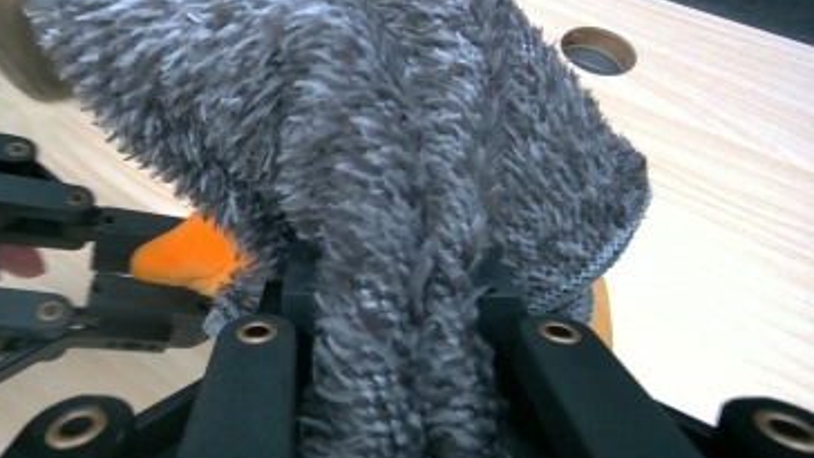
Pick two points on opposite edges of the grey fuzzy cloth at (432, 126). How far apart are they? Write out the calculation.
Real span ≈ 7.3 cm
Endpoints: (235, 240), (561, 53)
Span in the image = sqrt((561 - 235)^2 + (240 - 53)^2) = 376 px
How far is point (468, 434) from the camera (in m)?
0.069
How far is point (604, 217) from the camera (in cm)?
10.0
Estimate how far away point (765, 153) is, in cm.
28.2
